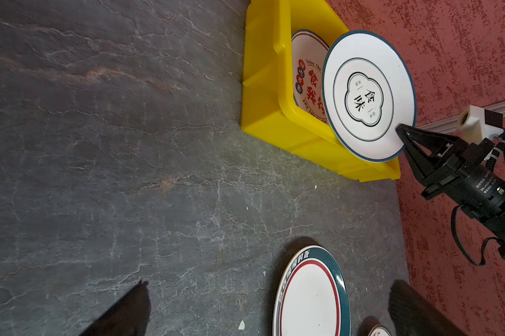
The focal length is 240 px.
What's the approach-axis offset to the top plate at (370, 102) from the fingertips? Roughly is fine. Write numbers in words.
Thirty centimetres.

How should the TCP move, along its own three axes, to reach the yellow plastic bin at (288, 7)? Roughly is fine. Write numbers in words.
Two centimetres to the right, eleven centimetres up and thirty centimetres forward.

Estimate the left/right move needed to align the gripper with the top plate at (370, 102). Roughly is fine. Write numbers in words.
Fifteen centimetres to the right.

